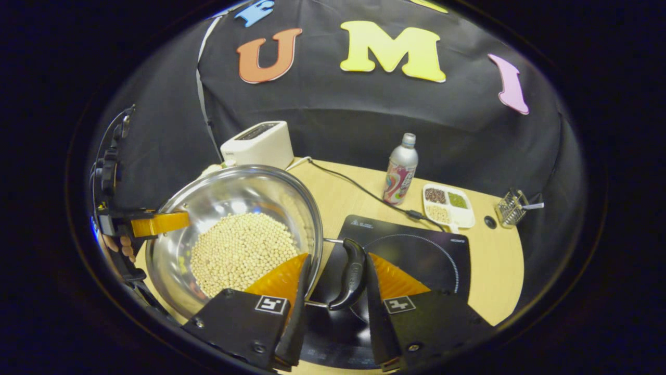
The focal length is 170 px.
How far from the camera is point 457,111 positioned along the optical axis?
0.389m

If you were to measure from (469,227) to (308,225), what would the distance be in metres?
0.408

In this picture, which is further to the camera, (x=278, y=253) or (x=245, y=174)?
(x=245, y=174)

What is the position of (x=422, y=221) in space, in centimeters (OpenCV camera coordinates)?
(21.9, 8.3, 36.5)

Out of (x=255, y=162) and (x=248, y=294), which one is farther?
(x=255, y=162)

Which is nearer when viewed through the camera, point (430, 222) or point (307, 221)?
point (307, 221)

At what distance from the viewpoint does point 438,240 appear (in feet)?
0.880

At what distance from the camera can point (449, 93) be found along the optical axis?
358 mm

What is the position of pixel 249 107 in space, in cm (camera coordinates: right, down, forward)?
(-38.1, -43.1, 59.6)

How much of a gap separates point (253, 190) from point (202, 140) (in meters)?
0.671

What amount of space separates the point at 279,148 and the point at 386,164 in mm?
412

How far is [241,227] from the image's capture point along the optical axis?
0.778 feet

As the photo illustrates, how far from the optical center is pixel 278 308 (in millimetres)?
59

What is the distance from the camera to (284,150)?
20.39 inches

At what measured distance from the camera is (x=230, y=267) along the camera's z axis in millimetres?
176

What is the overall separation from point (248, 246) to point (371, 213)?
0.289 m

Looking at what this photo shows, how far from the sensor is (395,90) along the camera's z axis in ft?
1.421

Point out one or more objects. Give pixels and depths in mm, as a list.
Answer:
- black induction cooktop (416, 250): 259 mm
- patterned bottle (399, 170): 347 mm
